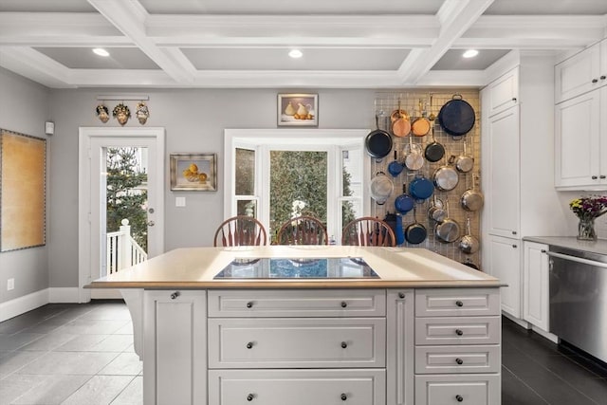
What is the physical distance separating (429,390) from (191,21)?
2.92 m

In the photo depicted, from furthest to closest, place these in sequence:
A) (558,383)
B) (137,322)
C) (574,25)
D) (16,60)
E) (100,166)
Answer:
1. (100,166)
2. (16,60)
3. (574,25)
4. (558,383)
5. (137,322)

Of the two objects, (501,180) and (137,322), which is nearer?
(137,322)

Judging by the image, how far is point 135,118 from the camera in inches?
161

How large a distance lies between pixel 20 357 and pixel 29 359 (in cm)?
12

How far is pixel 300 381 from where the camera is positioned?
1.58 m

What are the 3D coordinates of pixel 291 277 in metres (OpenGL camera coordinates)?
(-0.06, -0.35, -1.65)

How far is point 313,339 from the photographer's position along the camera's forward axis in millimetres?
1584

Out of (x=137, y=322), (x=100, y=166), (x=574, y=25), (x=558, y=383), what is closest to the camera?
(x=137, y=322)

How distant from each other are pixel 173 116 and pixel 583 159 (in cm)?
409

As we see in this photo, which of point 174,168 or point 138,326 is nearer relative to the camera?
point 138,326

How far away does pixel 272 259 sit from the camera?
2100mm

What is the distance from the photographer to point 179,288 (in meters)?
1.56

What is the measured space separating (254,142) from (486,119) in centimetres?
276

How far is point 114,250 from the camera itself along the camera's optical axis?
4176mm

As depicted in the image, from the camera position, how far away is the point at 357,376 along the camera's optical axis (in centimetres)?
159

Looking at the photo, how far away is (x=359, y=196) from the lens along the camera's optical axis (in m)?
4.25

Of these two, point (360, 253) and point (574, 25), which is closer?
point (360, 253)

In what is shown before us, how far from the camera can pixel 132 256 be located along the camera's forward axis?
418cm

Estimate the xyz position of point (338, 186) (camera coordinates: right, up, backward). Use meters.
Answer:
(0.46, 0.21, -4.66)

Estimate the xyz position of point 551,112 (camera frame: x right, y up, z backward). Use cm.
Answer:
(231, 84, -329)

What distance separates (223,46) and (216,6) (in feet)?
1.16

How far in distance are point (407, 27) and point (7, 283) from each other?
4.42 metres
